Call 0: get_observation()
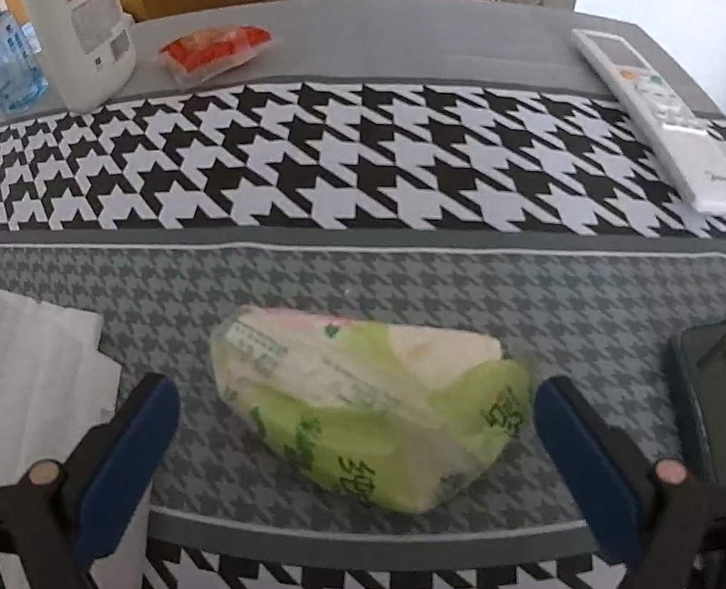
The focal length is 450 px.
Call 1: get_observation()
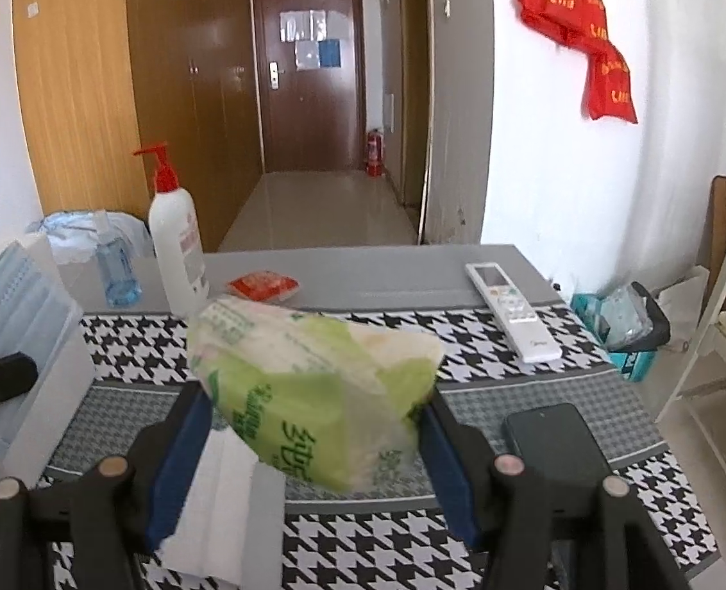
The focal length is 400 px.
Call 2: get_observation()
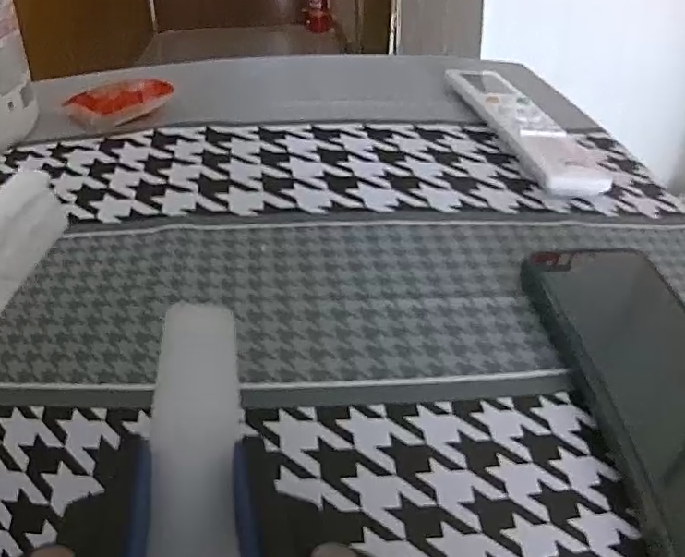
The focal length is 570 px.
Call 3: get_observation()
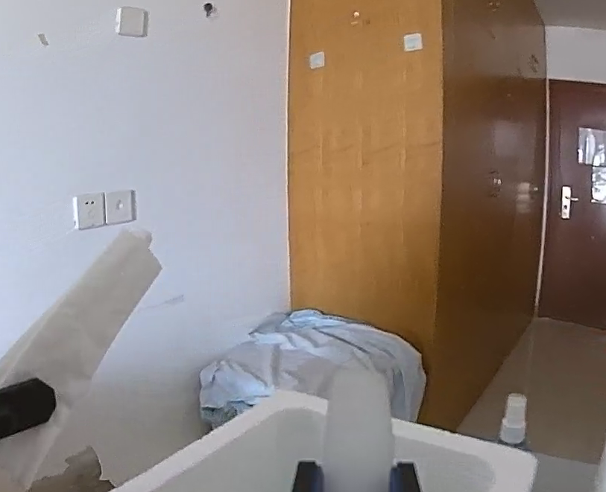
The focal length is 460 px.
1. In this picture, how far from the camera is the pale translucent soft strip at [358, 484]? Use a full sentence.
The photo places the pale translucent soft strip at [358, 484] at a depth of 0.108m.
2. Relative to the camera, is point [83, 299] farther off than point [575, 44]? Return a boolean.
False
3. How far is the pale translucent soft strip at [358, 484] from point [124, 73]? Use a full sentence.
The straight-line distance between the pale translucent soft strip at [358, 484] and point [124, 73] is 1.239m.
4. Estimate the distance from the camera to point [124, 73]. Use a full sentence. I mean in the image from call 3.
The camera's distance to point [124, 73] comes out to 1.106m.
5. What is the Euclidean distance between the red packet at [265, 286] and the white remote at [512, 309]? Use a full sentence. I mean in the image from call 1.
The vector from the red packet at [265, 286] to the white remote at [512, 309] has a length of 0.277m.
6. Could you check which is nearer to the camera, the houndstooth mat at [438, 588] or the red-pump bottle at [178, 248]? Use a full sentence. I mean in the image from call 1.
The nearer to the camera, of the houndstooth mat at [438, 588] and the red-pump bottle at [178, 248], is the houndstooth mat.
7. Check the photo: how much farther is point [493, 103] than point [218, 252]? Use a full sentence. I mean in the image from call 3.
The additional distance from the camera to point [493, 103], beyond point [218, 252], is 0.389m.
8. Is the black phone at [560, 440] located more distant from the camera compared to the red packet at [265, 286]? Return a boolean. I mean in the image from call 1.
False
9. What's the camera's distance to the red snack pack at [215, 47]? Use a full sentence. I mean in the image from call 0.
The red snack pack at [215, 47] sits 0.230m from the camera.
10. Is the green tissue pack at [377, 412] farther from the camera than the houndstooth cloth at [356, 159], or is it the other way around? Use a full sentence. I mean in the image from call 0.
Between the green tissue pack at [377, 412] and the houndstooth cloth at [356, 159], the greater distance from the camera belongs to the houndstooth cloth.
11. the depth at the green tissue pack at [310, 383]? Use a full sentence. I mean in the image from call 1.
The depth at the green tissue pack at [310, 383] is 0.095m.
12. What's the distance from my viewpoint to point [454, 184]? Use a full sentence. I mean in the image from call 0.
Along the camera's viewing axis, point [454, 184] is 0.186m out.
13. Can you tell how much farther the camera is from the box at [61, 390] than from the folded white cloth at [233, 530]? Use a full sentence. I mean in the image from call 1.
The extra depth of the box at [61, 390] over the folded white cloth at [233, 530] is 0.055m.
